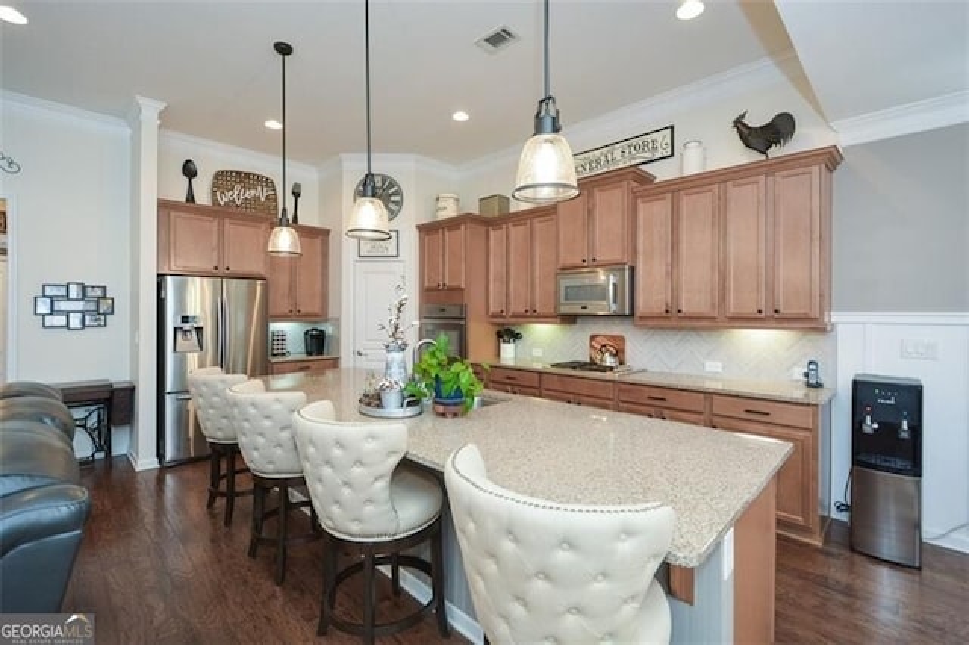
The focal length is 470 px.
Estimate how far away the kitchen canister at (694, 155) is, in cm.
359.0
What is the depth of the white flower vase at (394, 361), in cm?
235.4
